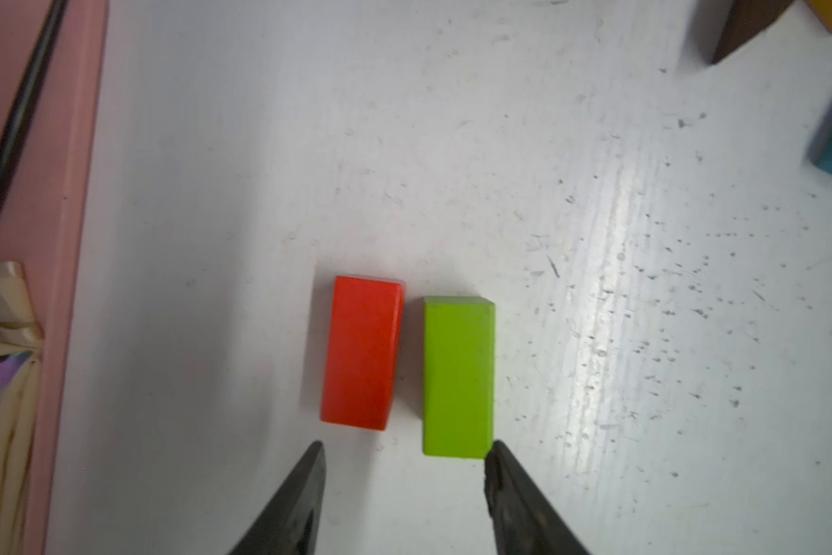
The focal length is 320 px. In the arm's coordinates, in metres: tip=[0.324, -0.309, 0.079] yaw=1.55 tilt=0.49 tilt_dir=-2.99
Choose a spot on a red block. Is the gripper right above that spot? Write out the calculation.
Red block: pixel (360, 353)
Going straight down, the gripper lands at: (417, 382)
Offset right in the image ≈ -0.022 m
Offset up in the image ≈ 0.021 m
Image right, in the arm's axes = (cos(yaw), sin(yaw)) = (cos(1.55), sin(1.55)) = (0.021, 1.000)
Image up, in the arm's axes = (-sin(yaw), cos(yaw)) = (-1.000, 0.021)
Move = offset right × image right + offset up × image up = -0.022 × (0.021, 1.000) + 0.021 × (-1.000, 0.021) = (-0.021, -0.022) m
Target = tip + move = (0.324, -0.309) + (-0.021, -0.022) = (0.303, -0.331) m
Length of the move = √((-0.021)² + (-0.022)²) = 0.030 m
Lined up (within 0.02 m)? 0.030 ≥ 0.02, so no
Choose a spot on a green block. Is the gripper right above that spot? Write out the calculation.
Green block: pixel (459, 376)
Going straight down, the gripper lands at: (417, 382)
Offset right in the image ≈ 0.019 m
Offset up in the image ≈ 0.011 m
Image right, in the arm's axes = (cos(yaw), sin(yaw)) = (cos(1.55), sin(1.55)) = (0.021, 1.000)
Image up, in the arm's axes = (-sin(yaw), cos(yaw)) = (-1.000, 0.021)
Move = offset right × image right + offset up × image up = 0.019 × (0.021, 1.000) + 0.011 × (-1.000, 0.021) = (-0.011, 0.019) m
Target = tip + move = (0.324, -0.309) + (-0.011, 0.019) = (0.313, -0.290) m
Length of the move = √((-0.011)² + 0.019²) = 0.022 m
Lined up (within 0.02 m)? 0.022 ≥ 0.02, so no
